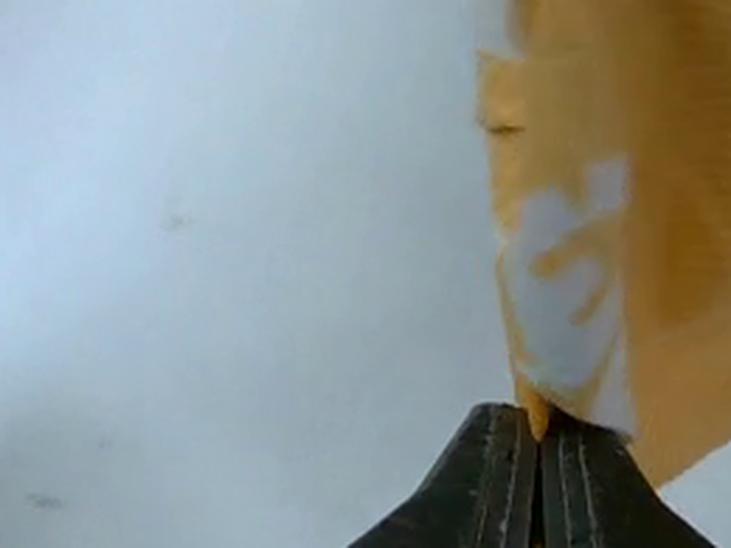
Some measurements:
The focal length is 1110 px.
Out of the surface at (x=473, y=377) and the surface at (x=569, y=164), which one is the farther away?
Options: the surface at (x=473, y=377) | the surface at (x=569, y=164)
the surface at (x=473, y=377)
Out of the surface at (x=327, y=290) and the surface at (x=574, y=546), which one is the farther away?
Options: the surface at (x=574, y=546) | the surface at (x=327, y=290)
the surface at (x=327, y=290)
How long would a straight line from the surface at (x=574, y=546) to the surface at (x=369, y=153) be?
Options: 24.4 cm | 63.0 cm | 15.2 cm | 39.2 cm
24.4 cm
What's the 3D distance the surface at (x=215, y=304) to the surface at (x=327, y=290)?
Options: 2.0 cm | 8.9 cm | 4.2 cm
4.2 cm
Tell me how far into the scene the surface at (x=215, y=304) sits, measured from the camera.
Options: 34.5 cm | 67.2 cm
34.5 cm
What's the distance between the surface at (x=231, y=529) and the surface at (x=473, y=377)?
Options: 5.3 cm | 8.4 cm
8.4 cm
